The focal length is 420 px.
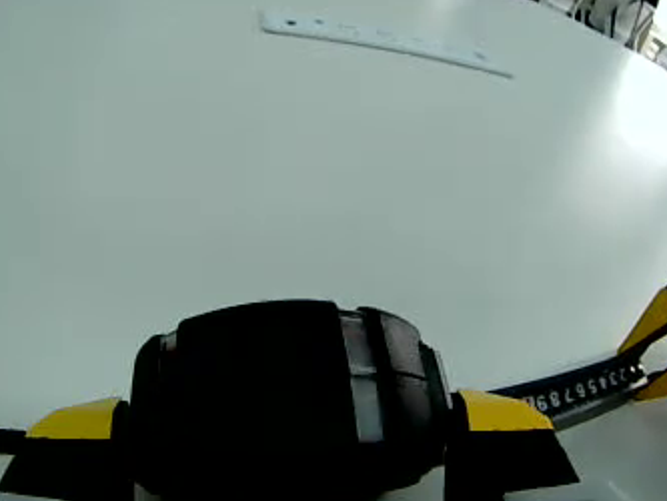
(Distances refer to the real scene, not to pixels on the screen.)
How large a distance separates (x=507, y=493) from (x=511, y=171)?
0.845 feet

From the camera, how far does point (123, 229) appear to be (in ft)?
0.592

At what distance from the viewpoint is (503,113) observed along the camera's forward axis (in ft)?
1.106

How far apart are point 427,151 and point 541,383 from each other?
6.47 inches

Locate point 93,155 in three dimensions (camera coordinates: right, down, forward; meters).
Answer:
(-0.132, -0.049, 0.202)

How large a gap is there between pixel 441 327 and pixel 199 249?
11.6 cm

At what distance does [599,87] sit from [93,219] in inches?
24.52

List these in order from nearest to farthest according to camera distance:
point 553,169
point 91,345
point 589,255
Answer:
point 91,345
point 589,255
point 553,169

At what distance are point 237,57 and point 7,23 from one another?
24.1 cm

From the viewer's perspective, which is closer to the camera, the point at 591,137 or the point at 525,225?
the point at 525,225

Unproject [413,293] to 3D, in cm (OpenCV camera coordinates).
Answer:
(3.8, 2.1, 19.9)

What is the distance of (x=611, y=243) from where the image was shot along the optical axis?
0.263 meters

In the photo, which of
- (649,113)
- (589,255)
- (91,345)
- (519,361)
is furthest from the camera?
(649,113)

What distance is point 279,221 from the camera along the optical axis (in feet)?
0.677

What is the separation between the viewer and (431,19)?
1.496 ft

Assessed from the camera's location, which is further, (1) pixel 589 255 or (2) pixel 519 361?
(1) pixel 589 255

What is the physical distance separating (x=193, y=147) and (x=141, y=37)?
152mm

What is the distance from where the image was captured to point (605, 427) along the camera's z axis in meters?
0.172

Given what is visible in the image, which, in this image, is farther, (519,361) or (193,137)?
(193,137)

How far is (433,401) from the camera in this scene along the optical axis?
92 mm

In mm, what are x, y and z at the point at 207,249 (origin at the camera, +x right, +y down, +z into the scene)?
(-57, 0, 187)

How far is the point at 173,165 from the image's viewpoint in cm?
21.2

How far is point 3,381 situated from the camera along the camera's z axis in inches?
4.85
